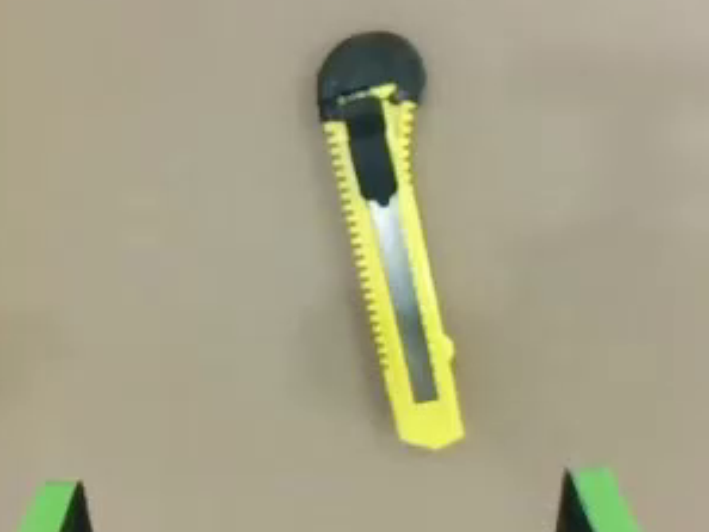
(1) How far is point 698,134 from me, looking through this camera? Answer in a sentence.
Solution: I'd estimate 29.5 centimeters.
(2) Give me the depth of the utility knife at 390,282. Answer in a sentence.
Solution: I'd say 30.1 centimeters.
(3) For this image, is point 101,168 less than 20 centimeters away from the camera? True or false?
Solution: False.
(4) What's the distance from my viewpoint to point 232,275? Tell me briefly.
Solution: Depth: 31.1 centimeters.
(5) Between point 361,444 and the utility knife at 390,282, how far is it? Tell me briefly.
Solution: Around 6.2 centimeters.
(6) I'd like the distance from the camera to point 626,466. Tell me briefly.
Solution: Approximately 31.0 centimeters.
